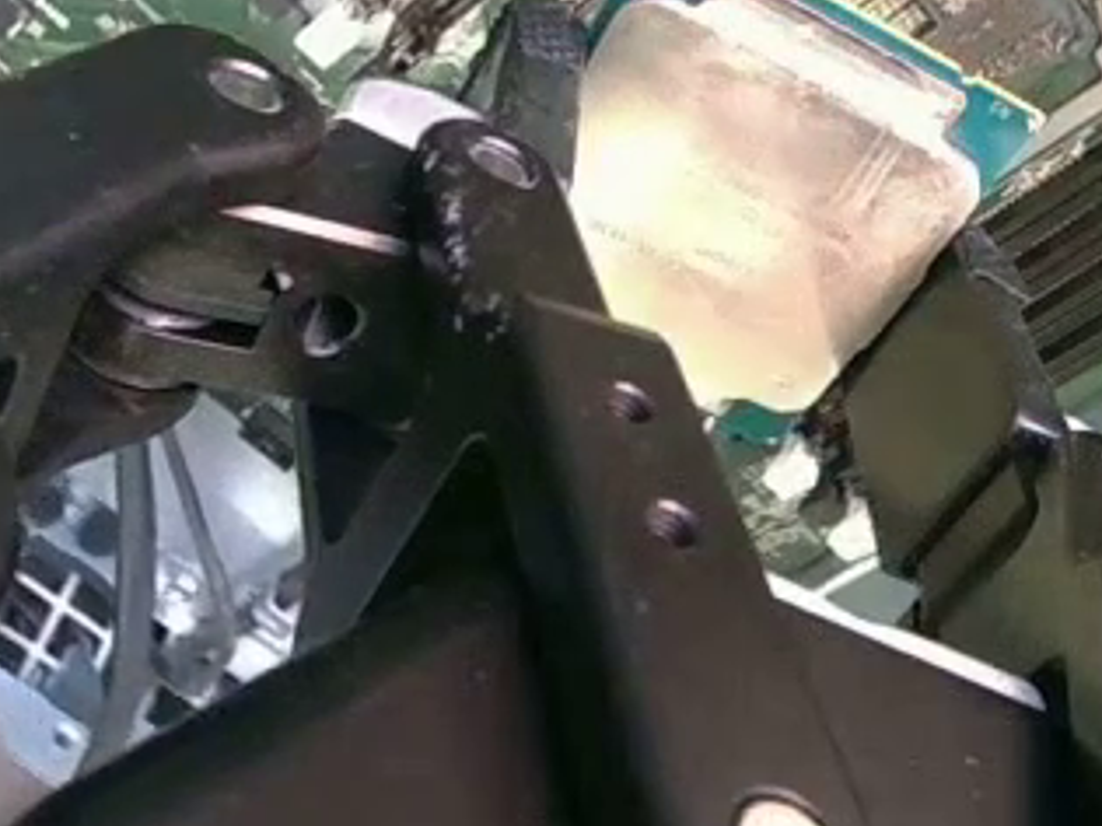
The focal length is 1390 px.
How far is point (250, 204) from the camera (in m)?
0.099
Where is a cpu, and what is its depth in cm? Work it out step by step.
Position in the image: (771, 187)
Endpoints: (582, 92), (916, 283)
Size in the image = √((916 - 582)² + (283 - 92)²) = 385 px
Actual size ≈ 4.1 cm
Distance from the camera = focal length · actual size / size in the image = 1390 · 4.1 / 385 = 14.8 cm
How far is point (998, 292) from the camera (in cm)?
14.1
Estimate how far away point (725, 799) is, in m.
0.063
